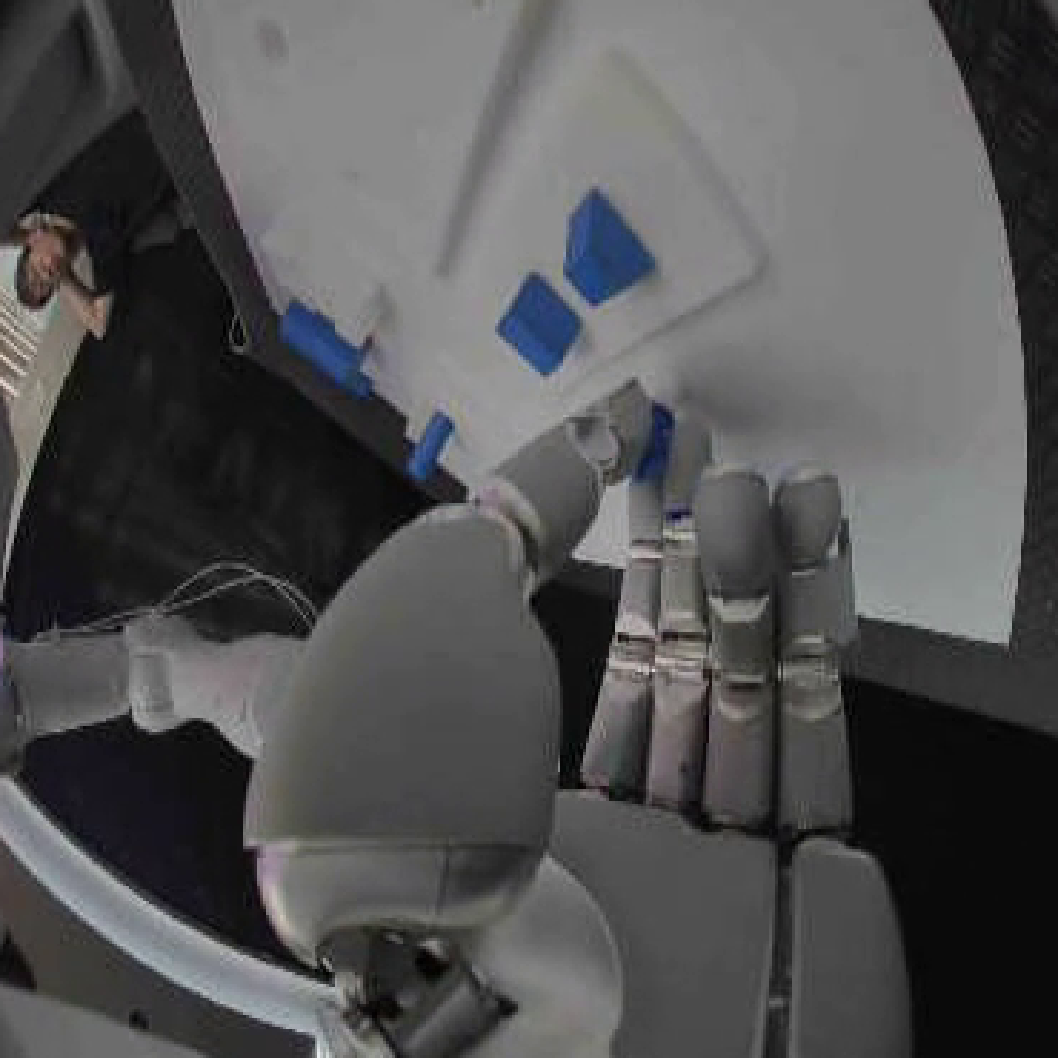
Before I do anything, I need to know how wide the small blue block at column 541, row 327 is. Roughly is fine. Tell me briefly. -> The small blue block at column 541, row 327: about 0.02 metres.
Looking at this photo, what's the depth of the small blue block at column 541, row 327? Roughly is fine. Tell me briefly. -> Maybe 0.11 metres.
